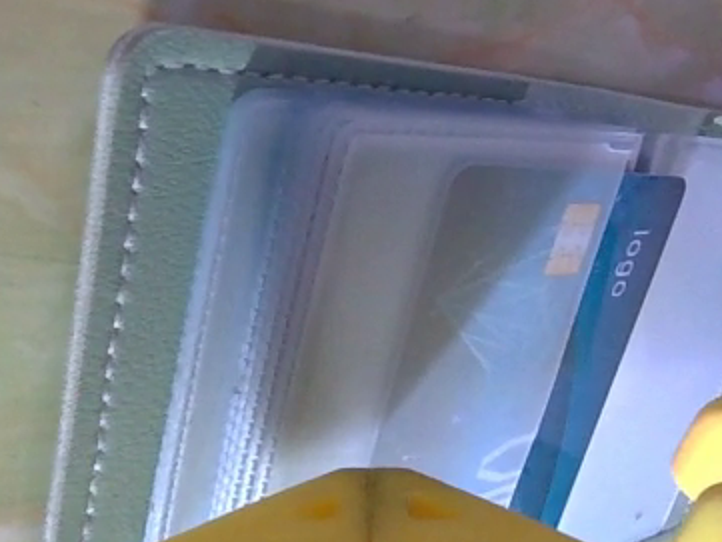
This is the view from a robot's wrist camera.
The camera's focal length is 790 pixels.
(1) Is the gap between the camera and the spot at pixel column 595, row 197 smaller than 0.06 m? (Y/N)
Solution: N
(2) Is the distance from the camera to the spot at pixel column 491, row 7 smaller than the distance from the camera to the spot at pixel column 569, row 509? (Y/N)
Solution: Y
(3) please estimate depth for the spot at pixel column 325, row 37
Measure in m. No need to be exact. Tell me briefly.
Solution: Estimated at 0.09 m.
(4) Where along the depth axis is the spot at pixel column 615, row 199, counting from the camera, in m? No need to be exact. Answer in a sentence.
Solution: I'd say 0.11 m.
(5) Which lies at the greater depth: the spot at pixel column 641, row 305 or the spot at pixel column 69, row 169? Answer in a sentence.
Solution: It would be the spot at pixel column 641, row 305.
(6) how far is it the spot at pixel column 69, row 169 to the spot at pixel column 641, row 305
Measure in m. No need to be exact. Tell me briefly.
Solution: Around 0.10 m.
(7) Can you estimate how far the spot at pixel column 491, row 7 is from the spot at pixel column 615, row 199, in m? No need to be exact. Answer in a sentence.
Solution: They're about 0.03 m apart.
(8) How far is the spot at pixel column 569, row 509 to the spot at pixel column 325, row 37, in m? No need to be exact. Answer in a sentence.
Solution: It comes to 0.11 m.
